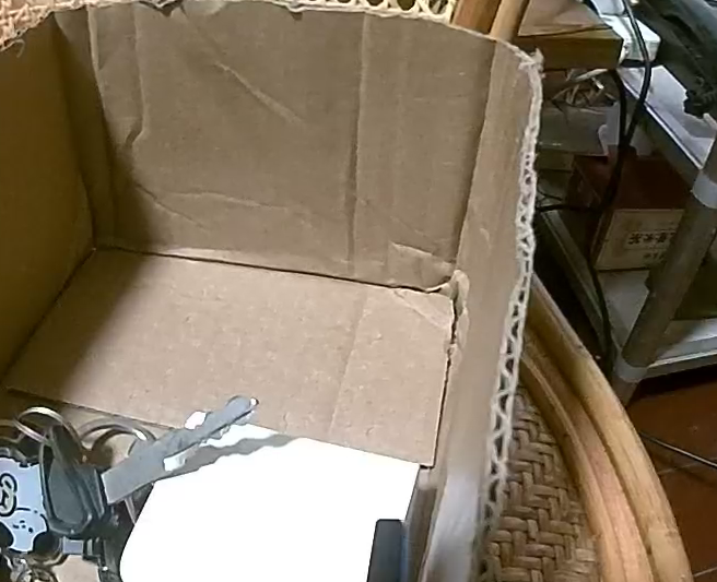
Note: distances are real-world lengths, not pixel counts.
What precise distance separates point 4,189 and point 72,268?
54 mm

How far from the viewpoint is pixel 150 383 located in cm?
21.4

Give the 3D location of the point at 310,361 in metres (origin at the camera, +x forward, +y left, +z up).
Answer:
(0.221, 0.016, -0.023)

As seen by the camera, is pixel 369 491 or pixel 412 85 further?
pixel 412 85

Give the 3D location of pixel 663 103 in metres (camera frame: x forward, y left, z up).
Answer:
(0.558, -0.274, 0.180)

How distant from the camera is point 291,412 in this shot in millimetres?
208

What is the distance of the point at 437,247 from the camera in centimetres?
22.9

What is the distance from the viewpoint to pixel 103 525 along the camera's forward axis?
0.542ft

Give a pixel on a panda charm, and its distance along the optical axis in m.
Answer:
(35, 491), 0.169 m

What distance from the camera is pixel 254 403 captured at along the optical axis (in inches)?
7.92

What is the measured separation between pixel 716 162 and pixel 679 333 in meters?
0.291

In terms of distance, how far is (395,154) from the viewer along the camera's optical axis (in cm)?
21.1

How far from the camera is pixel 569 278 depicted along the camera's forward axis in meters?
0.764

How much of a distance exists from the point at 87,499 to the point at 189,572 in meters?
0.045

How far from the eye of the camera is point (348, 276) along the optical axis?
0.247 m

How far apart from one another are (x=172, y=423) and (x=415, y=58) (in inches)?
5.21

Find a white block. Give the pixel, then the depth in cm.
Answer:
(265,530), 14.6 cm

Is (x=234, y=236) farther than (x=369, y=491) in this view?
Yes

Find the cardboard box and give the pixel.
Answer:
[485, 257]

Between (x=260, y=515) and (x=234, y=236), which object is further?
(x=234, y=236)
